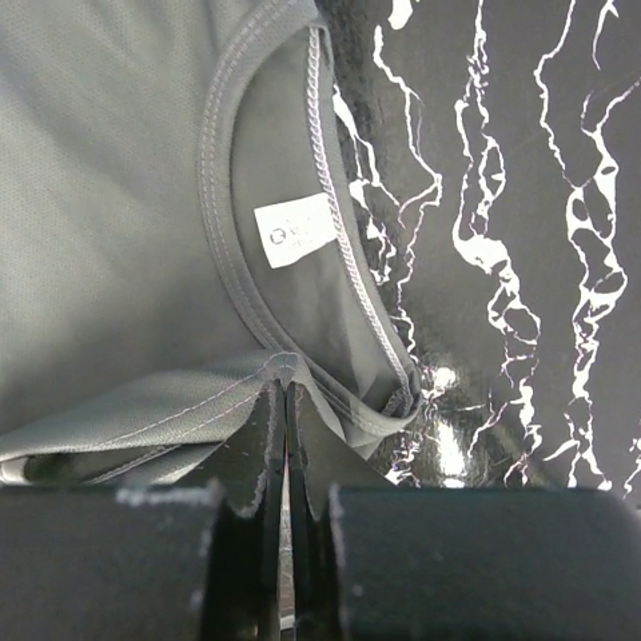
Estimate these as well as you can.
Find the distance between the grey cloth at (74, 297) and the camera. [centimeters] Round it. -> 22 cm.
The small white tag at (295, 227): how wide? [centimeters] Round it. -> 3 cm.
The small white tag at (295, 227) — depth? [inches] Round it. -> 9 in.
